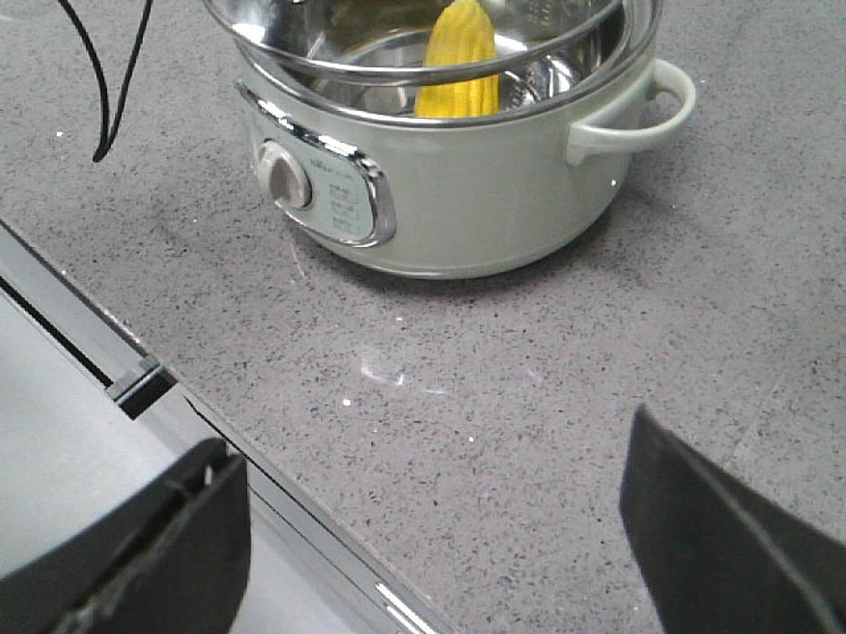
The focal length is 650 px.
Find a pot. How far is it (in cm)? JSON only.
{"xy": [471, 197], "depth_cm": 33.0}
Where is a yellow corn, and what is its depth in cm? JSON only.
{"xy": [463, 33], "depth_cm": 41.2}
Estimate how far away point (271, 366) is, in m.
0.382
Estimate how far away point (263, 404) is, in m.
0.367
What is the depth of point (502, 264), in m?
0.378
